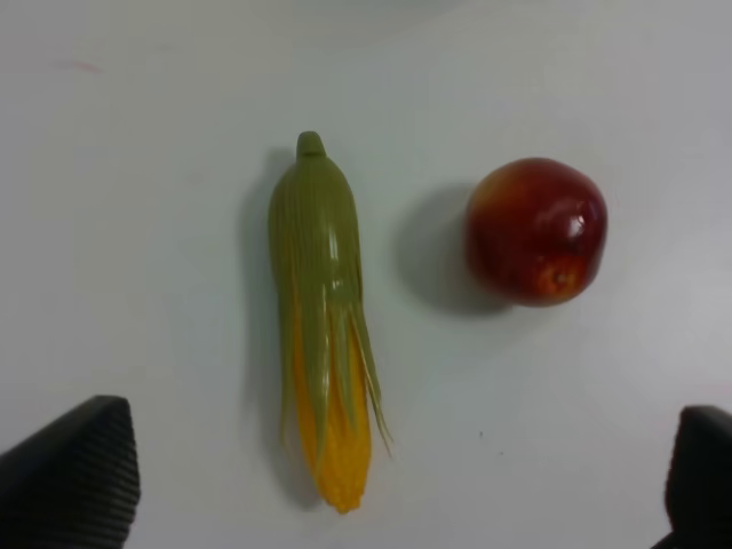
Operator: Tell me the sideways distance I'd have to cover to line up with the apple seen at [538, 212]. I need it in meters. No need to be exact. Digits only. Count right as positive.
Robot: 0.08
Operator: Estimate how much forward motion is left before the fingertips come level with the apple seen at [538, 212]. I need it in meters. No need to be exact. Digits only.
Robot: 0.22
